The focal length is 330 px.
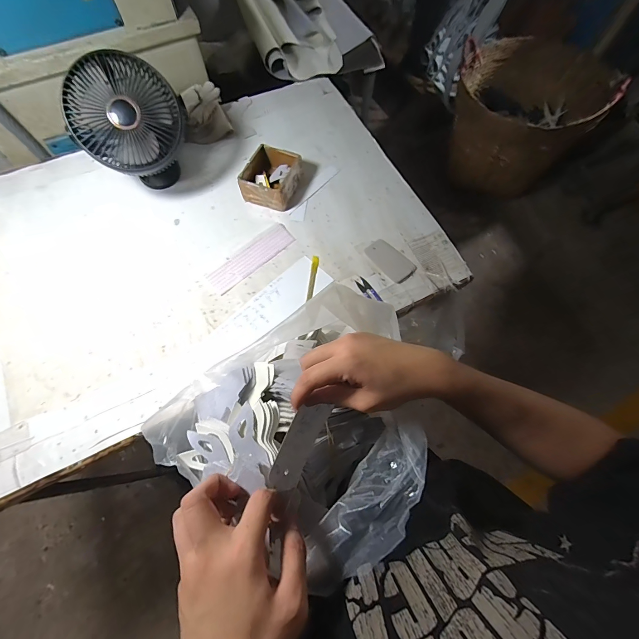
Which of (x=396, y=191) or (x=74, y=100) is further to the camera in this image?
(x=396, y=191)

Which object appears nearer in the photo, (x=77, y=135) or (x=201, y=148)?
(x=77, y=135)

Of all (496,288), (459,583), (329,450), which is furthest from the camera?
(496,288)

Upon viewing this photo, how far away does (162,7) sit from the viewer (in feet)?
2.256

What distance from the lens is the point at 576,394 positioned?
1512mm

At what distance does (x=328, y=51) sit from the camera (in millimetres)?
1272

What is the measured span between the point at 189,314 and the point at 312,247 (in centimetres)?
29.5

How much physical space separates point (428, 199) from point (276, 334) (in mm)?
1974

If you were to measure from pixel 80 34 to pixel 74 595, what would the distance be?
172.0cm

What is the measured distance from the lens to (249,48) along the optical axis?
1161mm

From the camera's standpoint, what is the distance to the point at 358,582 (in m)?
0.272

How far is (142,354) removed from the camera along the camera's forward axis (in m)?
0.621

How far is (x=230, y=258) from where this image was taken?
2.259 feet

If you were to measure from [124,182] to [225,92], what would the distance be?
2.367 feet

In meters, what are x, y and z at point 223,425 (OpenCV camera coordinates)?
(-0.102, 0.113, 0.347)

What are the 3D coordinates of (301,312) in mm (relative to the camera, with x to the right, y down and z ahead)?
(-19, -8, 342)

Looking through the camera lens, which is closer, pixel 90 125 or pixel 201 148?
pixel 90 125

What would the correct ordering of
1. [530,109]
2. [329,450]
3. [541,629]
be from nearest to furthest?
1. [541,629]
2. [329,450]
3. [530,109]

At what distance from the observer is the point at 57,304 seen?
62.6 cm

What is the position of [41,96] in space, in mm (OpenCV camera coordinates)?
(-628, -503, 733)

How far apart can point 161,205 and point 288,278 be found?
366 mm

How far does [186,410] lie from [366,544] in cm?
25.6

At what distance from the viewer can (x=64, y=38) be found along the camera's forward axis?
64.8 centimetres
